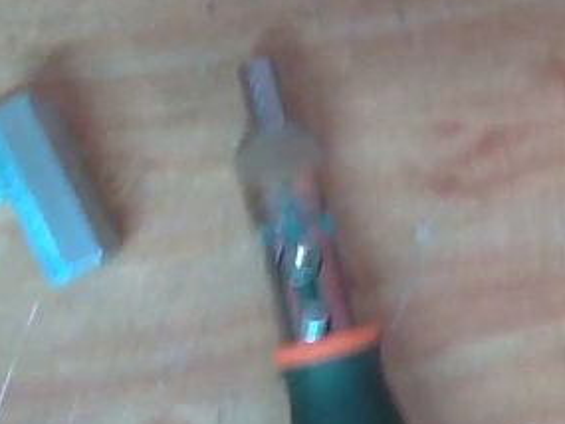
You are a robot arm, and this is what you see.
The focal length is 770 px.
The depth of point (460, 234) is 20.3 centimetres.
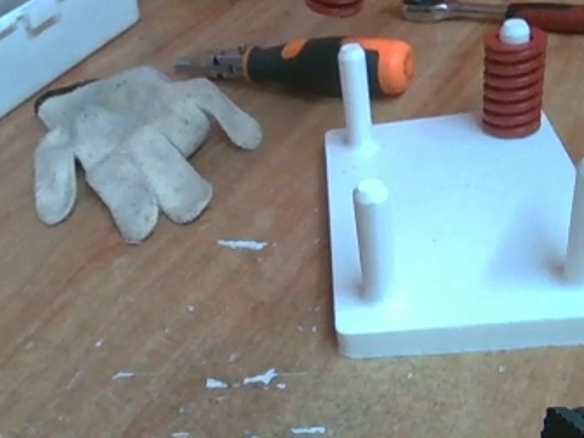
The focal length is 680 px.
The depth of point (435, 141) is 38.1 centimetres.
